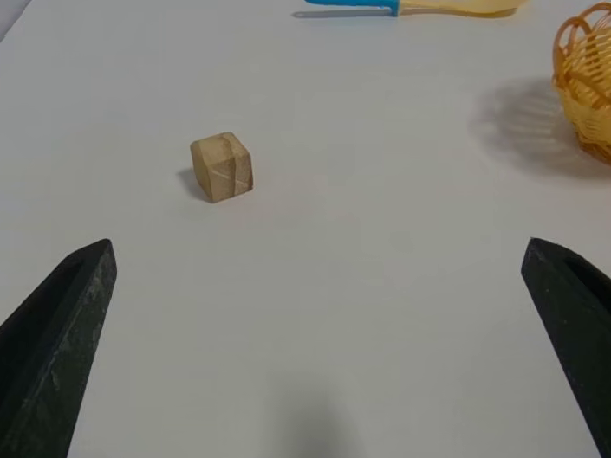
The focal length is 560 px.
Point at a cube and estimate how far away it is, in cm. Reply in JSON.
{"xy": [221, 155], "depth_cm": 29.4}
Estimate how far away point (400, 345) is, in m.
0.236
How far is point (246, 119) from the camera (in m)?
0.365
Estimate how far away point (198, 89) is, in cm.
39.7
